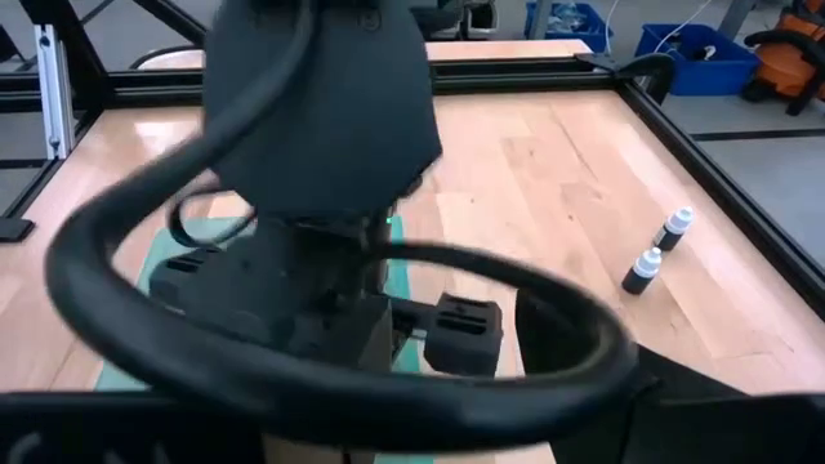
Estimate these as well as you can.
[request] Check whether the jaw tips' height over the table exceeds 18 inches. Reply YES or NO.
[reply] NO
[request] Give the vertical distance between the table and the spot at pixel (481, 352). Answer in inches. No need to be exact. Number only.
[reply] 5
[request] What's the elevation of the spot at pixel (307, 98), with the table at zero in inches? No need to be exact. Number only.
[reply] 9
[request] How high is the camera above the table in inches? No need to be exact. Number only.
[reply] 12
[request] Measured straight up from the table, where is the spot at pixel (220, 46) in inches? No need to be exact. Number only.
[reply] 10
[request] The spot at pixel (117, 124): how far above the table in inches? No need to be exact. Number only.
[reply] 0
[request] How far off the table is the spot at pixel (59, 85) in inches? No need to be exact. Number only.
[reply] 2
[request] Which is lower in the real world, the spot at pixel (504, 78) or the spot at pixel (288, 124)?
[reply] spot at pixel (504, 78)
